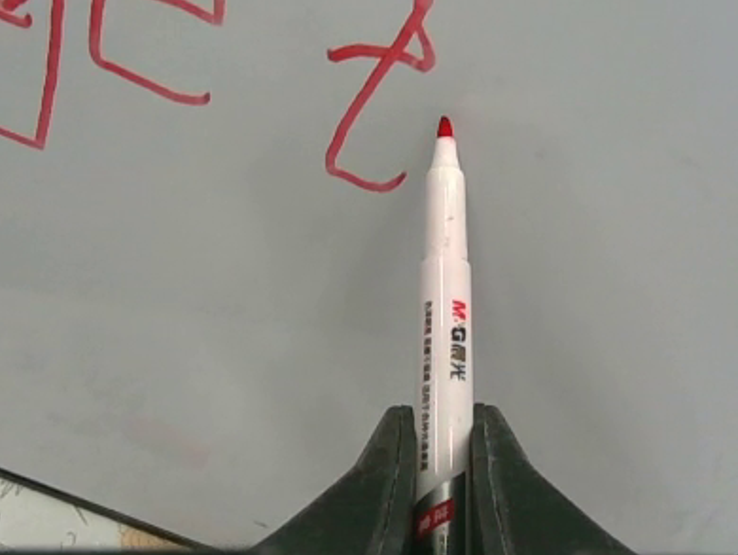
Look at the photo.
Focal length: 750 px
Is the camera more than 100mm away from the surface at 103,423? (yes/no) yes
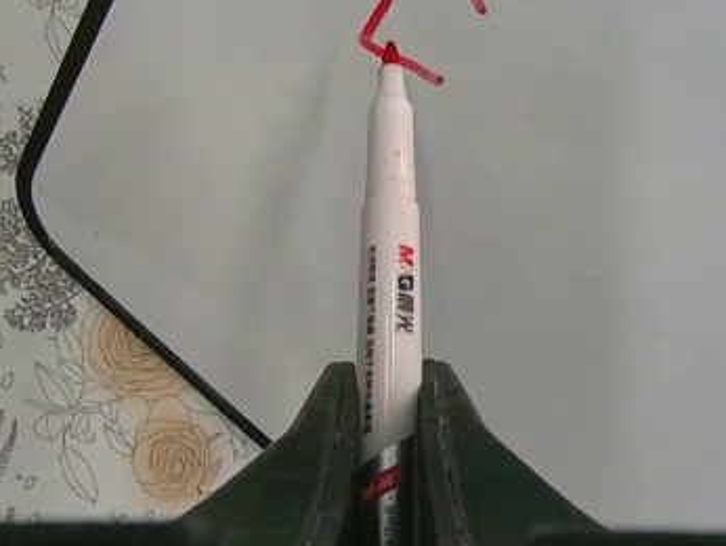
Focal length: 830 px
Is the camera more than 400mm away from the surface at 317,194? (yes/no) no
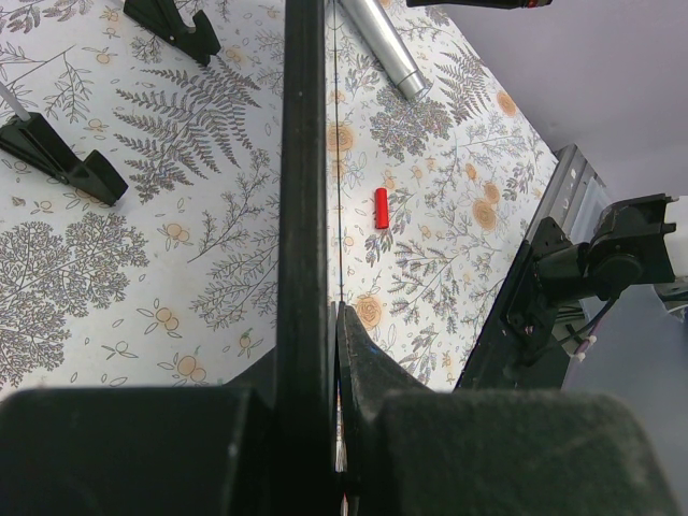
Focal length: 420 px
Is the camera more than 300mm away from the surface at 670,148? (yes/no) yes
